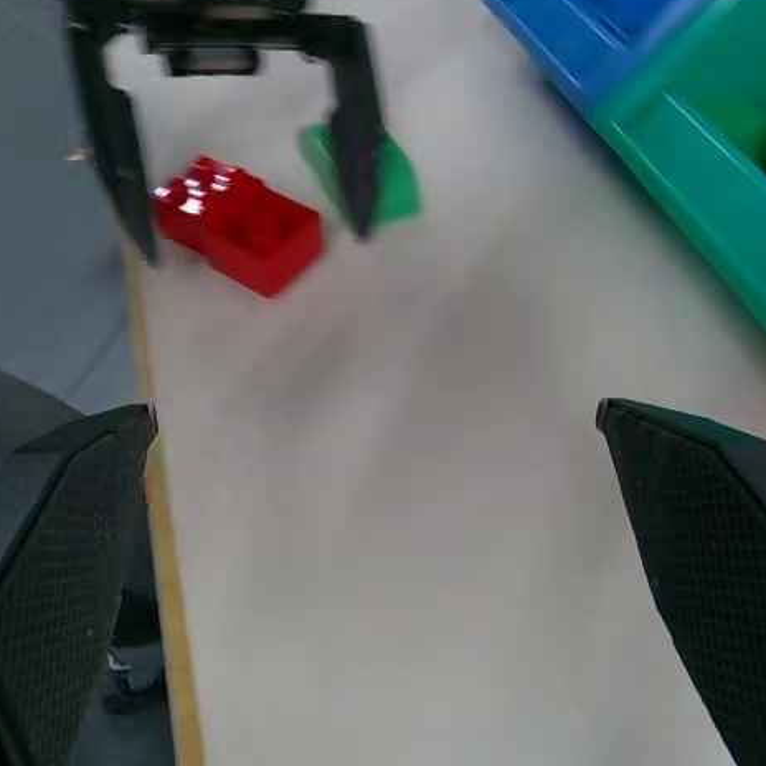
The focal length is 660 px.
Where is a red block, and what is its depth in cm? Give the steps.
Location: (238, 226)
Edge pixels: (167, 183), (310, 265)
Size in the image = sqrt((310 - 167)^2 + (265 - 183)^2) = 165 px
Real size: about 6.2 cm
Depth = focal length * real size / size in the image = 660 * 6.2 / 165 = 24.8 cm
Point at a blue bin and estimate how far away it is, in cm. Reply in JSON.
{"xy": [573, 32], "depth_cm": 26.3}
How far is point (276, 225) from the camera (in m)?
0.23
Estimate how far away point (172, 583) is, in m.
0.17
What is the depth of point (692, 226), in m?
0.22
